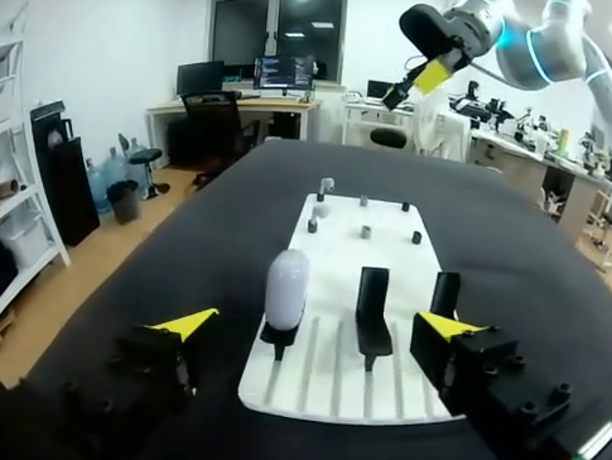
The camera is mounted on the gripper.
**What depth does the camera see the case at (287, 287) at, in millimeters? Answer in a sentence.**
The distance from the camera to the case at (287, 287) is 154 mm.

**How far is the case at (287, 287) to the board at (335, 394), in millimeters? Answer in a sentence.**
distance from the case at (287, 287) to the board at (335, 394) is roughly 74 mm

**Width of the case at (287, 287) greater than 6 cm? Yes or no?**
No

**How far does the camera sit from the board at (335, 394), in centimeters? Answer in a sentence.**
Relative to the camera, the board at (335, 394) sits at a depth of 13.4 cm.

